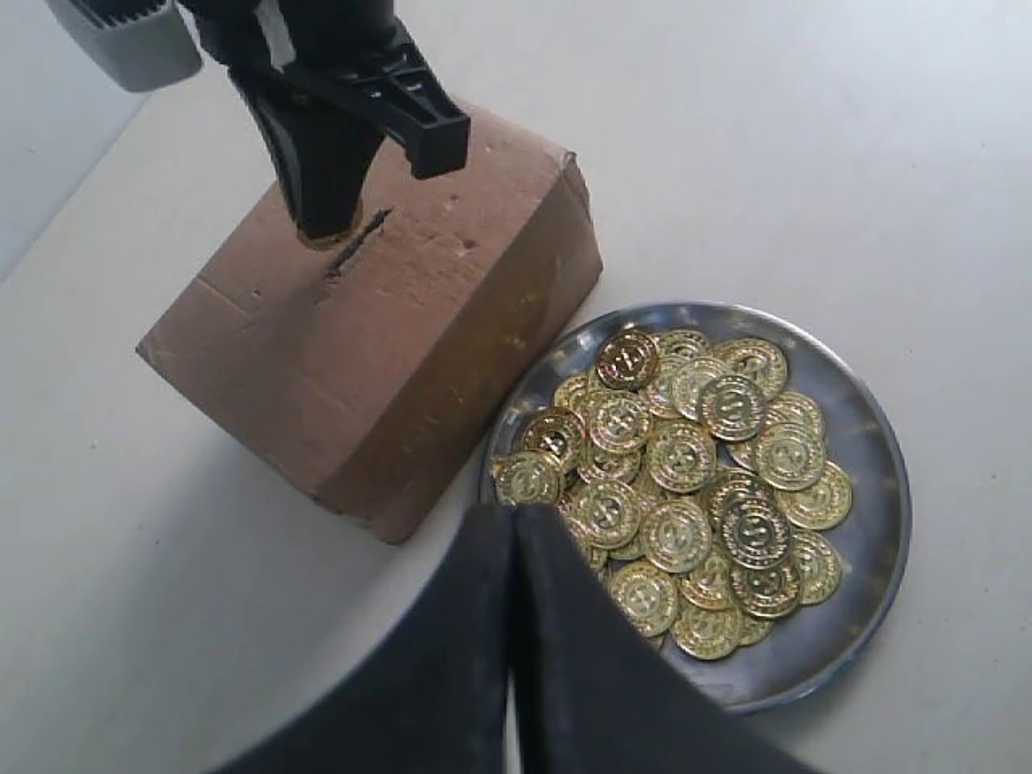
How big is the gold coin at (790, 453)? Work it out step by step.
Real span ≈ 3.1 cm
Edge pixels: (790, 424), (790, 489)
Apparent span = 489 − 424 = 65 px
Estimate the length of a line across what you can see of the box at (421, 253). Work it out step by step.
Real span ≈ 19.3 cm
Edge pixels: (261, 456), (521, 129)
Apparent span = √((521 − 261)² + (456 − 129)²) = 418 px
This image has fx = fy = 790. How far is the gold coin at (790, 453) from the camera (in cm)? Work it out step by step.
Distance from the camera = focal length × real span / apparent span = 790 × 3.1 / 65 = 37.7 cm
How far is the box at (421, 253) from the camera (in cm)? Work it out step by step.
Distance from the camera = focal length × real span / apparent span = 790 × 19.3 / 418 = 36.5 cm
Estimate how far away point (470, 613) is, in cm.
8.4
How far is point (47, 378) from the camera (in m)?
0.537
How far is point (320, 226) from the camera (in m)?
0.331
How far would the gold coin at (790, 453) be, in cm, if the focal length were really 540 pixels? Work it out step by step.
Distance from the camera = focal length × real span / apparent span = 540 × 3.1 / 65 = 25.8 cm
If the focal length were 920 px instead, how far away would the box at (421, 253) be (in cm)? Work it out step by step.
Distance from the camera = focal length × real span / apparent span = 920 × 19.3 / 418 = 42.5 cm
